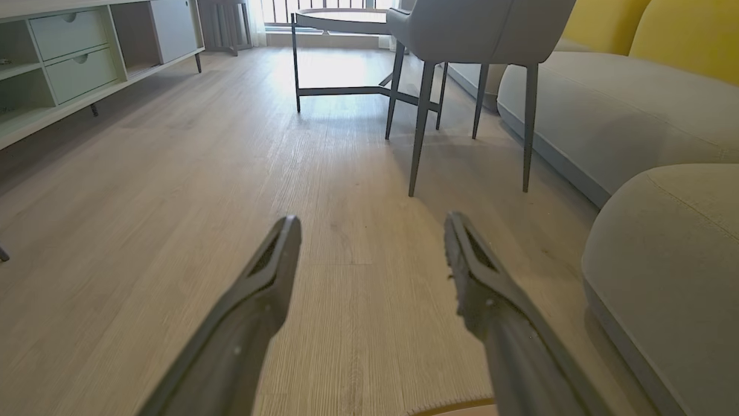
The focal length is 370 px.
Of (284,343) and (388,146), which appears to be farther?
(388,146)

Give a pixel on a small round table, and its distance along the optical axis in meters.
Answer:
[338, 19], 1.429 meters

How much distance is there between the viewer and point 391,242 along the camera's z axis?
0.968 meters

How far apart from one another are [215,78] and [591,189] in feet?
8.062

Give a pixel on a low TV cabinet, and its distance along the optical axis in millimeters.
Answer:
(48, 63), 1300 millimeters

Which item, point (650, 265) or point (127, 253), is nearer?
point (650, 265)

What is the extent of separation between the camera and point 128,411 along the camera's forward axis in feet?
1.932

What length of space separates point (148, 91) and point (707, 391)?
2.749m

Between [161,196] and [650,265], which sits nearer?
[650,265]

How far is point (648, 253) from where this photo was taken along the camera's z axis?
538mm

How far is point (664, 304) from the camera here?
51.0 centimetres

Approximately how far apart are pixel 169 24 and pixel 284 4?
6.377ft

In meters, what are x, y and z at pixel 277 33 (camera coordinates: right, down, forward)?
(-0.970, -1.830, 3.693)

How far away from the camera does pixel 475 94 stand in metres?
2.024

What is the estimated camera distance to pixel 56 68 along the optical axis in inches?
52.75

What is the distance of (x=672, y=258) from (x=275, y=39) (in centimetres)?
395.5

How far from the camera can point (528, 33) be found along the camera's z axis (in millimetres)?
915

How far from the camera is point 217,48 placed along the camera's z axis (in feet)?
11.205

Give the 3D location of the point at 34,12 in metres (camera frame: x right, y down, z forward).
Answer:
(-1.168, -0.678, 1.195)
